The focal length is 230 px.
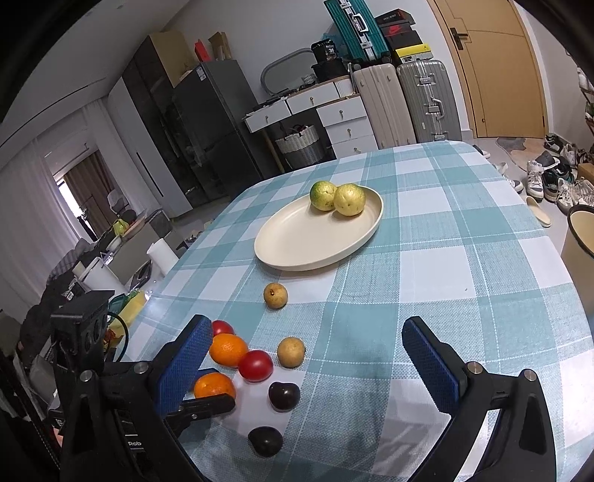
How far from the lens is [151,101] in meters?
2.010

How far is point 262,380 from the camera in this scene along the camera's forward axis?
7.30 inches

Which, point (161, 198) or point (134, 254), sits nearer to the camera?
point (134, 254)

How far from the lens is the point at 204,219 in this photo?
2.420m

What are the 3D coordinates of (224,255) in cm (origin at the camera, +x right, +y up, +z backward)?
(-14.3, -2.8, -43.8)

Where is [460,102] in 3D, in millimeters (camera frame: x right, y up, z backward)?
(1413, 1270, -1371)

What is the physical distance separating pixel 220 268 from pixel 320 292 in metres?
0.224

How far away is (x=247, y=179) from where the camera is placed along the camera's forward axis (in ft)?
7.288

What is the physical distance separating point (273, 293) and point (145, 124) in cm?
324.3

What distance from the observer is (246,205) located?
0.631m

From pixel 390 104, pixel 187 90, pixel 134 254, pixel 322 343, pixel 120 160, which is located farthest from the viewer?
pixel 120 160

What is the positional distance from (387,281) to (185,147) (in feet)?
9.180

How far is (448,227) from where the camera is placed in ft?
0.807

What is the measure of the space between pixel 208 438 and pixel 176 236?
180.9 centimetres

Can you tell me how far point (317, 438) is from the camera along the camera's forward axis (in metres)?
0.127

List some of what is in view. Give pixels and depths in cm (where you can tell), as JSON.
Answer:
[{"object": "bin", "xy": [579, 236]}, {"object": "fridge", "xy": [206, 132], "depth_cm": 203.2}, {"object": "held orange", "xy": [215, 386], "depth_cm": 17.0}]

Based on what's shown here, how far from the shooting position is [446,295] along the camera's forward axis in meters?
0.179

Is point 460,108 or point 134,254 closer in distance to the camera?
point 134,254
